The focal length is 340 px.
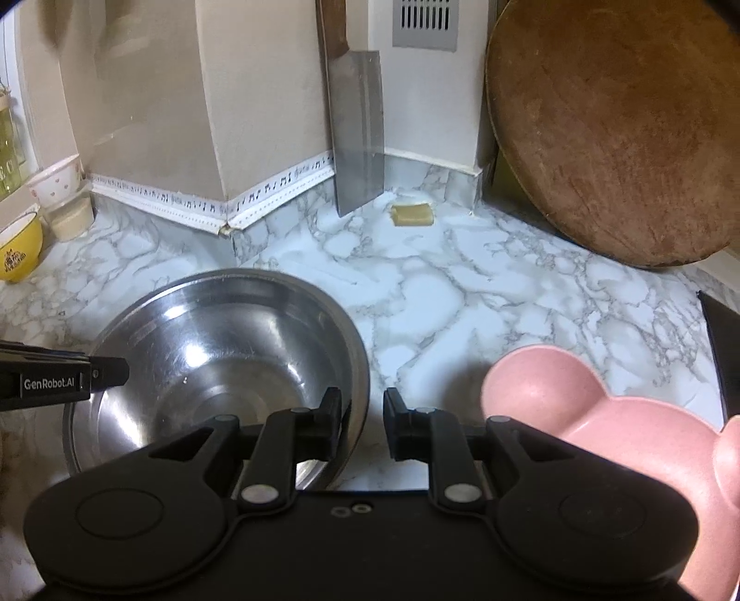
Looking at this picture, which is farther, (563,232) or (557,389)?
(563,232)

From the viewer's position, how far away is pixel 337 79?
0.956 feet

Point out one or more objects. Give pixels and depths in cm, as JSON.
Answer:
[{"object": "yellowish sponge", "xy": [412, 215], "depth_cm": 37.0}, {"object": "cleaver", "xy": [359, 139], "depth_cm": 36.0}, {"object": "pink bear-shaped plate", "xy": [601, 416], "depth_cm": 14.7}, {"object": "round wooden board", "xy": [615, 130], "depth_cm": 24.3}]

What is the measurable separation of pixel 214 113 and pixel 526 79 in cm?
29.2

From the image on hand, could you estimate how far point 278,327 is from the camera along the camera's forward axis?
20.6 cm

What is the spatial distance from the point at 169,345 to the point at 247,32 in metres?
0.247

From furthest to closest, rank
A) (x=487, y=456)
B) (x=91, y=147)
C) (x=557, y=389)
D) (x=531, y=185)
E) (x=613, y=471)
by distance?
1. (x=91, y=147)
2. (x=531, y=185)
3. (x=557, y=389)
4. (x=487, y=456)
5. (x=613, y=471)

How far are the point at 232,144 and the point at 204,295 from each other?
0.135 metres

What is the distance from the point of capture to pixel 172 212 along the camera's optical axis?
30.3 cm

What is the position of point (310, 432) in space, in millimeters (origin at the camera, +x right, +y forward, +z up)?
(-15, 95, -34)

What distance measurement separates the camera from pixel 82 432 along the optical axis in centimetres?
12.5

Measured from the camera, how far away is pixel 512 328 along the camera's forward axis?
264 millimetres

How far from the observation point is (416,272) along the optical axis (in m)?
0.315

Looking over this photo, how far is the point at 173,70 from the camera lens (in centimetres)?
19.6

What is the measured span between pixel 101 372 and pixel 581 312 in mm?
368

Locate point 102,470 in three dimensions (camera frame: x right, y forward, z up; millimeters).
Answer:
(-54, 51, -33)

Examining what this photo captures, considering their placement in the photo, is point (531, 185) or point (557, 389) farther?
point (531, 185)

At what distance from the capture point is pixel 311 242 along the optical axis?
0.352m
